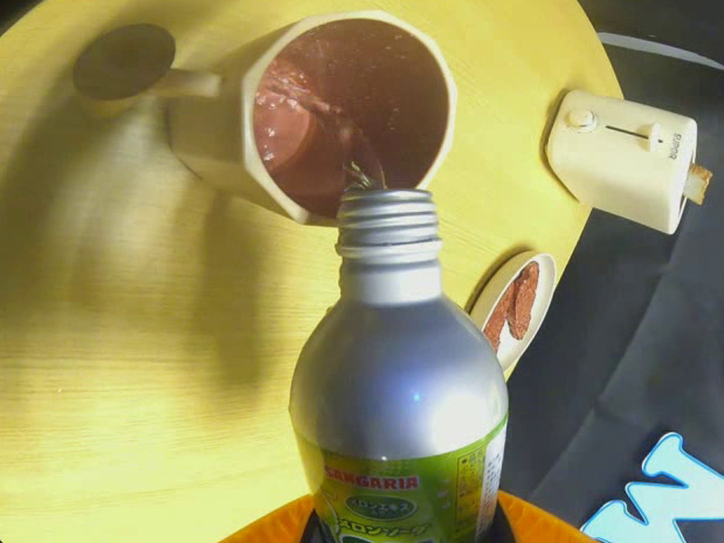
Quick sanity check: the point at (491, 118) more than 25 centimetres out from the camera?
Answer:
yes
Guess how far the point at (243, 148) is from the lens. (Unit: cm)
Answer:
11.5 centimetres
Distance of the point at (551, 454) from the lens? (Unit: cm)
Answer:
61.0 centimetres
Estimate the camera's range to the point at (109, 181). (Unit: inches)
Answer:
6.7 inches
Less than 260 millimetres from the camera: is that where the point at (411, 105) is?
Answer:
yes
